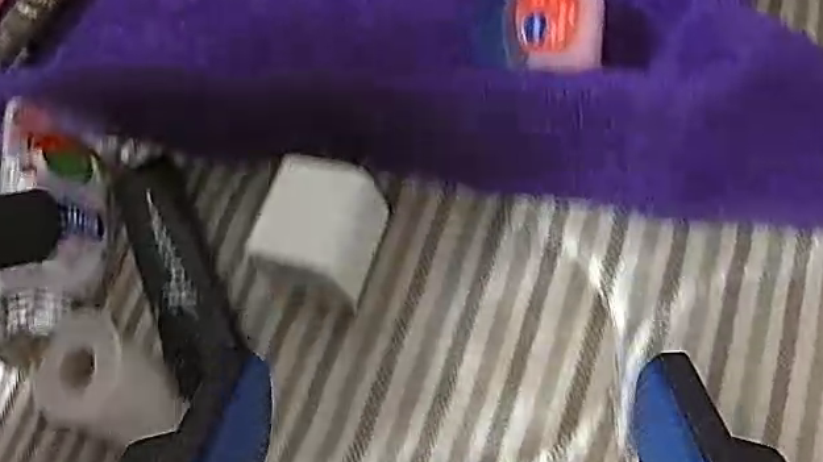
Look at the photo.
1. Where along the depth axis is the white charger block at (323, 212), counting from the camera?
Roughly 7.8 inches from the viewpoint.
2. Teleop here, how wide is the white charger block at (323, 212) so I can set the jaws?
About 1.2 inches across.
